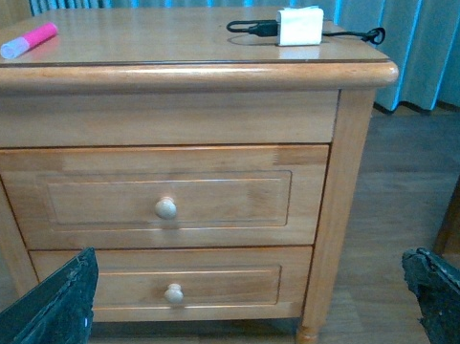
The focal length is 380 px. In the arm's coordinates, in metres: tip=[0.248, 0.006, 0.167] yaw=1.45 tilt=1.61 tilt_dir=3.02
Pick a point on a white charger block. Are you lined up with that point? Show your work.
White charger block: at (300, 24)
Where the gripper would land if lowered vertically: below the picture
Error right in the picture ≈ 0.083 m
Error up in the picture ≈ 0.357 m
Picture right, in the arm's axes = (cos(yaw), sin(yaw)) = (cos(1.45), sin(1.45)) = (0.121, 0.993)
Picture up, in the arm's axes = (-sin(yaw), cos(yaw)) = (-0.993, 0.121)
Move = error right × picture right + error up × picture up = 0.083 × (0.121, 0.993) + 0.357 × (-0.993, 0.121) = (-0.344, 0.126) m
Target = tip + move = (0.248, 0.006) + (-0.344, 0.126) = (-0.096, 0.132) m
Length of the move = √((-0.344)² + 0.126²) = 0.366 m
Lined up (within 0.02 m)? 0.366 ≥ 0.02, so no
